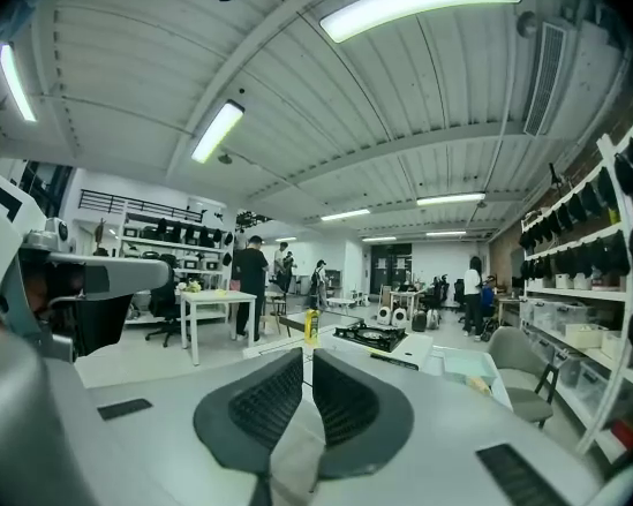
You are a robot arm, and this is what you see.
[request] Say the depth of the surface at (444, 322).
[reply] 151in
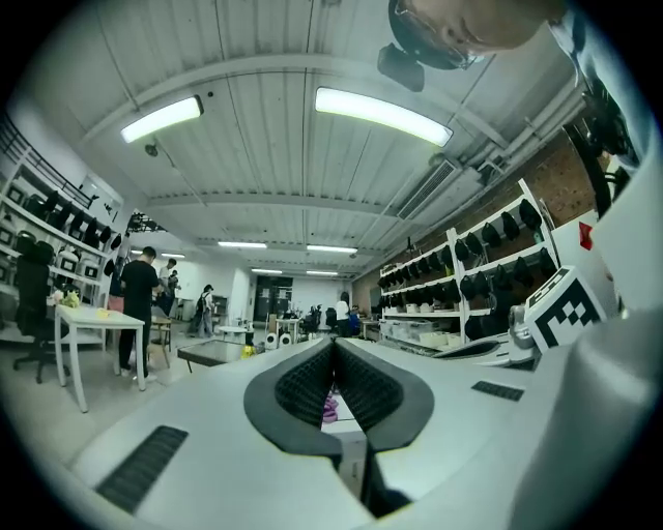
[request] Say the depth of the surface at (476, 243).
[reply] 51in
